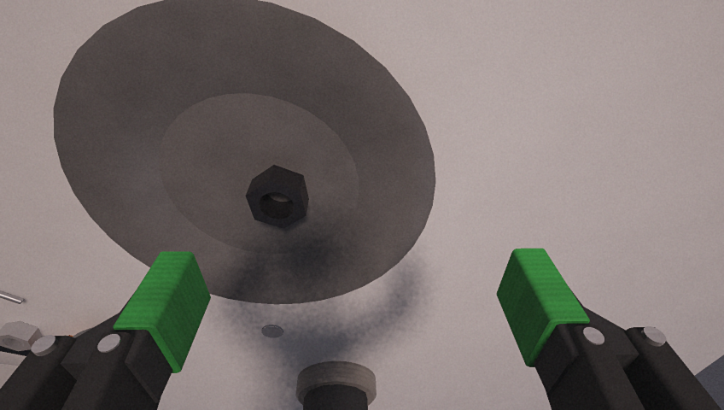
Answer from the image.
- nearer to lens (the spot at (661, 301) / the nut at (273, 207)): the nut at (273, 207)
- the coin at (272, 330) distance from viewpoint: 12.7 in
- est. distance the nut at (273, 207) to the coin at (272, 330): 6.4 in
- which nearer the plate at (233, 115) or the spot at (324, 15): the spot at (324, 15)
- the spot at (692, 212) range from camera: 9.5 in
- depth at the spot at (216, 148): 7.8 in
- the spot at (394, 307) distance from lens: 12.1 in
